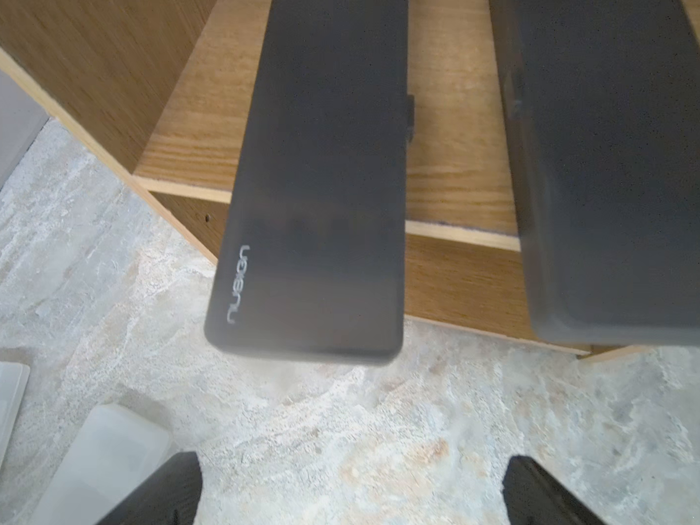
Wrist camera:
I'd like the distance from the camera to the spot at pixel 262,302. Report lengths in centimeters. Approx. 11.6 centimeters
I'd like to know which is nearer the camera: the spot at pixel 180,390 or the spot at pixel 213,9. The spot at pixel 213,9
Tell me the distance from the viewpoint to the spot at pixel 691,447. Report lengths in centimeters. Approx. 24.9 centimeters
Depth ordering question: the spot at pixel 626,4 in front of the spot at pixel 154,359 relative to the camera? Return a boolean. True
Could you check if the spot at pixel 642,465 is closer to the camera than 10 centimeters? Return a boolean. False
